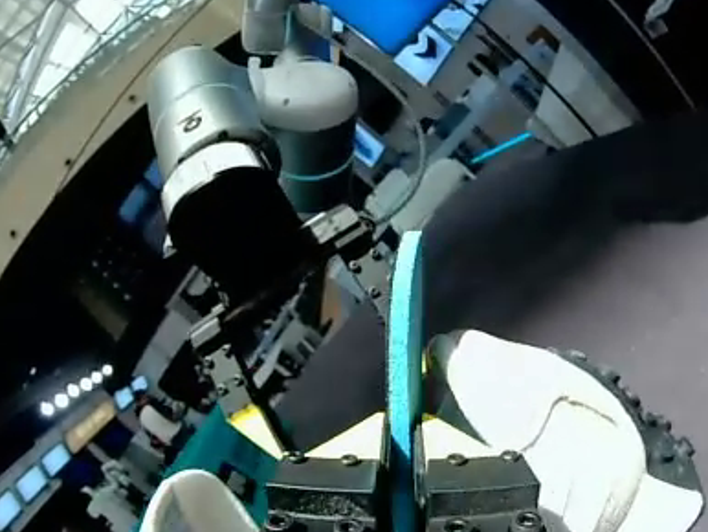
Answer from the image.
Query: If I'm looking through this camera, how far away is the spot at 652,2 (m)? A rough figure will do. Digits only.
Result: 1.1
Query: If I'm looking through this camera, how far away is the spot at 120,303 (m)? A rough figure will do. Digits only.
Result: 5.1
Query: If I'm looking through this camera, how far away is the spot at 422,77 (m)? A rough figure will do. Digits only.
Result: 4.3
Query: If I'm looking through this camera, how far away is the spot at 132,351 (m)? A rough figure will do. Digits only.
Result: 5.1
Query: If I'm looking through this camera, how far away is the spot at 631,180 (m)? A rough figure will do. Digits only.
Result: 0.3
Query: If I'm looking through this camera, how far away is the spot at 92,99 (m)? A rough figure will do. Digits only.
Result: 4.0
